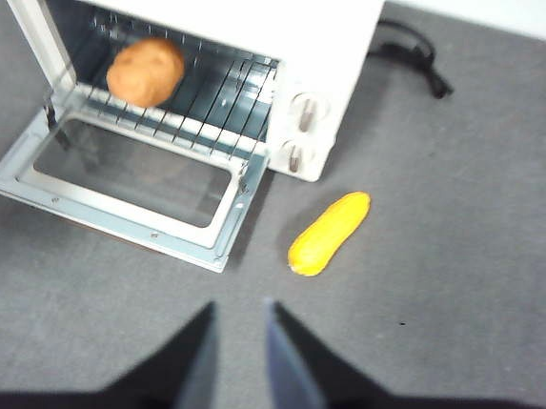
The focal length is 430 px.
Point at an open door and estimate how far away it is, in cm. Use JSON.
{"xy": [122, 181], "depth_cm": 55.1}
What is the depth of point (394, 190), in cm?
56.7
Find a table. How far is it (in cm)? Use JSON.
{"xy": [470, 238], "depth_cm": 54.2}
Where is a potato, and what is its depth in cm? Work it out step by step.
Location: (146, 71)
Opposite edges: (126, 102), (166, 38)
Size in pixels = sqrt((166 - 126)**2 + (102 - 38)**2) = 75 px
Actual size ~ 8.2 cm
Depth = focal length * actual size / size in pixels = 430 * 8.2 / 75 = 47.0 cm
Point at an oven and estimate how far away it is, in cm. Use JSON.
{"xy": [317, 67], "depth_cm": 37.6}
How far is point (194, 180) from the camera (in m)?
0.56
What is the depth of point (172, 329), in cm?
47.8
